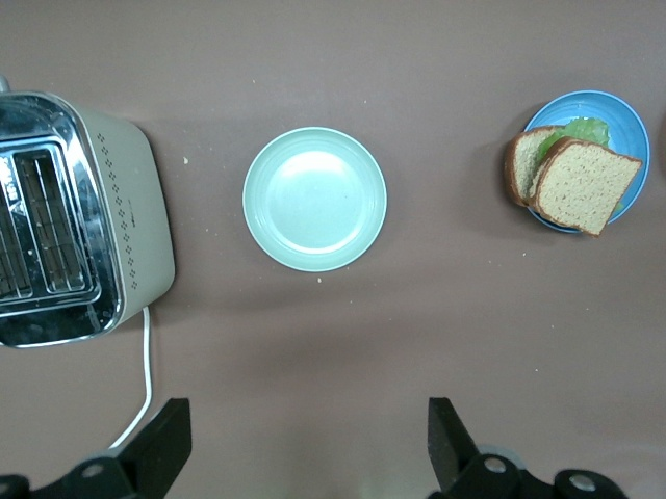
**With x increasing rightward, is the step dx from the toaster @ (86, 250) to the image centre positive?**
Yes

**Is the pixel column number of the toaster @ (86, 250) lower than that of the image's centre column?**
Yes

